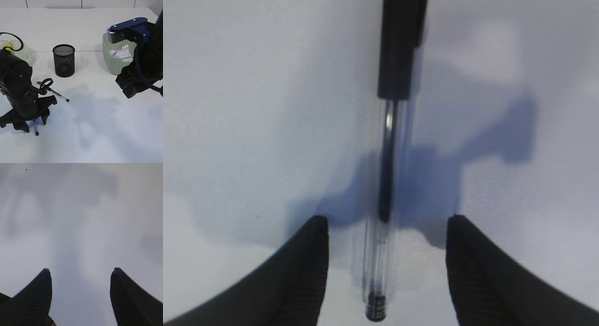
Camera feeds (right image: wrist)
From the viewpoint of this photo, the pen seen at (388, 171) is 11.1 cm away.
